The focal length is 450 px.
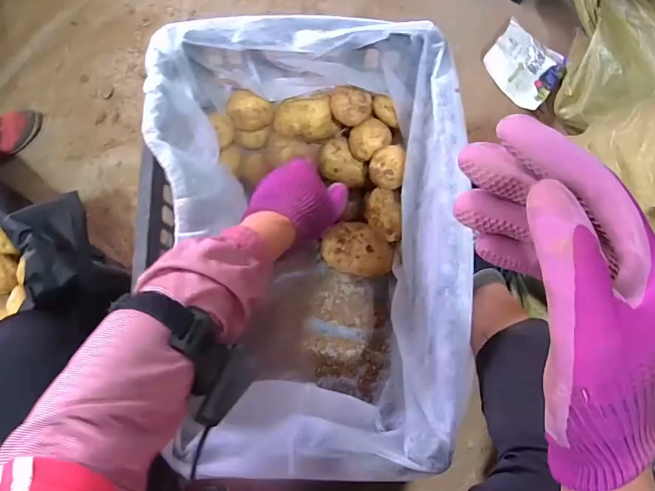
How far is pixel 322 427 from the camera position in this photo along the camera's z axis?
1.493 ft

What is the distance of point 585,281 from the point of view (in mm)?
136

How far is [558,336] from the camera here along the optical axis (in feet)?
0.469

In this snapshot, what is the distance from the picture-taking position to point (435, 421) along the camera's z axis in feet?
1.380

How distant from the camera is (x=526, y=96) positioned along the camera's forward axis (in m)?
0.773

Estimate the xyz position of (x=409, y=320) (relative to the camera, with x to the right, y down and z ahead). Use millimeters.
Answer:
(102, 89, 549)

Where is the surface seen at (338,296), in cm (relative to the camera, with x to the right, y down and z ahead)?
(1.6, 7.7, 68.9)

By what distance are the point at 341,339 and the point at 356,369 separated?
0.051 metres

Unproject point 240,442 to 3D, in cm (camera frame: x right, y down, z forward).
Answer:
(-8.6, 19.7, 41.8)

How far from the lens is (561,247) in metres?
0.139

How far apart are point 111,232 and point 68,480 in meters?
0.603

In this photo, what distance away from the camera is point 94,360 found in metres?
0.241

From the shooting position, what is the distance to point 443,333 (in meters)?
0.436

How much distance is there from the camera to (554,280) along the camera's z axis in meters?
0.142
